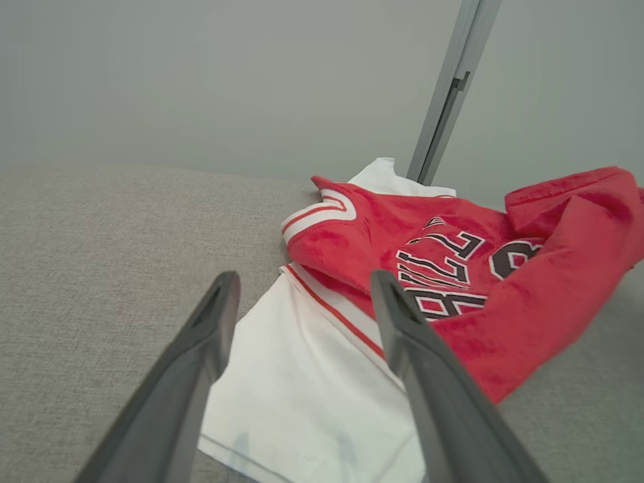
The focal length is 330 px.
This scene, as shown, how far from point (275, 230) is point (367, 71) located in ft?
1.479

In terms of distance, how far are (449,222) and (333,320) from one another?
17.5cm

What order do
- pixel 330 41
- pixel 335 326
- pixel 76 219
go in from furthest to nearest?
1. pixel 330 41
2. pixel 76 219
3. pixel 335 326

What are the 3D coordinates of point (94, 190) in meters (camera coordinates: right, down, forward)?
(-0.230, -0.051, 0.326)

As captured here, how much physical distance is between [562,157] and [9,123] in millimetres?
1142

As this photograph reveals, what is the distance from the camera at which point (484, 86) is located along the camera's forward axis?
64.9cm

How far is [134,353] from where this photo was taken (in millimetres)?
179

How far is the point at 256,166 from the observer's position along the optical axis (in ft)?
2.275

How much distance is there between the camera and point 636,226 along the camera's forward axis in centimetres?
22.5

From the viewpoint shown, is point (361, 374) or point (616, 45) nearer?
point (361, 374)

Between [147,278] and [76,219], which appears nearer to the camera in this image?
[147,278]

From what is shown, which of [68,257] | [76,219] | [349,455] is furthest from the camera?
[76,219]

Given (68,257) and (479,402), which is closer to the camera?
(479,402)

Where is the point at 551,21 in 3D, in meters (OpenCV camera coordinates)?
(0.415, -0.399, 0.585)

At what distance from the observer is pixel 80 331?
18.5cm

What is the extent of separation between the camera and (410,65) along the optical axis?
60.9cm

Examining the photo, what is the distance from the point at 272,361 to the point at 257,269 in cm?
8.1

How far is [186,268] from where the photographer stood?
0.239 m

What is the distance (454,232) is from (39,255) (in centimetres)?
33.6

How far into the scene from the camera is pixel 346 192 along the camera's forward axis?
328 mm

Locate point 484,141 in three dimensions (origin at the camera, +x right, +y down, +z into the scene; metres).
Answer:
(0.344, -0.212, 0.710)

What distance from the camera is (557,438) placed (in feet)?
0.592

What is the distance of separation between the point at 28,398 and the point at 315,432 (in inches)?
5.51
